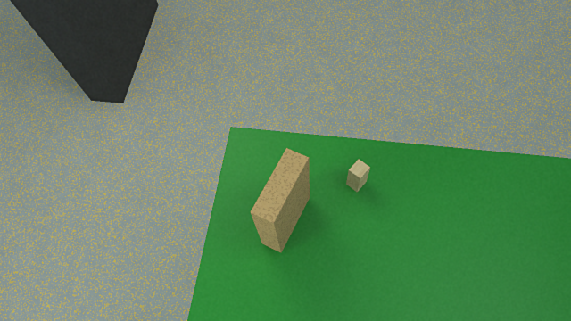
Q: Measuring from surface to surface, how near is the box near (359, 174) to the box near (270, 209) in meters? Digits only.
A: 0.082
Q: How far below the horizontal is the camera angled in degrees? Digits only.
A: 64
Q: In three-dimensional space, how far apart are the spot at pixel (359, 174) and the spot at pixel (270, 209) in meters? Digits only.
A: 0.227
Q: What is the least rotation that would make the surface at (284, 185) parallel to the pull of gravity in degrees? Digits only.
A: 90
